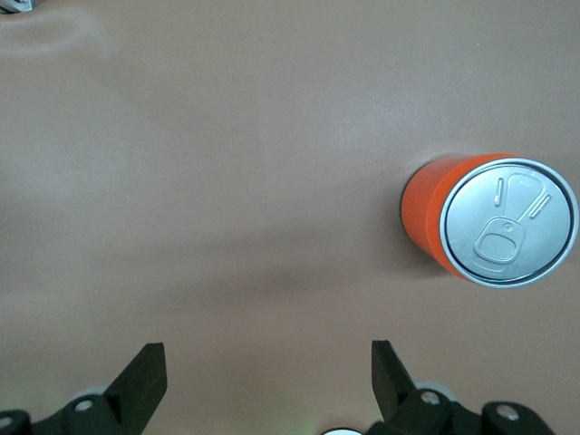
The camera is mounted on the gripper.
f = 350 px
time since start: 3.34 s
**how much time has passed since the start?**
3.34 s

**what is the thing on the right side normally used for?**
it's normally used to hold a drink.

**Which of the two, the surface at (x=401, y=176) or the orange can @ (x=489, y=222), is further from the camera?**
I'd go with the surface at (x=401, y=176).

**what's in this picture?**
an orange can with a silver top stands on a plain greyish-beige surface, with two black gripper fingers poking in at the bottom.

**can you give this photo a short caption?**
gripper near an orange can

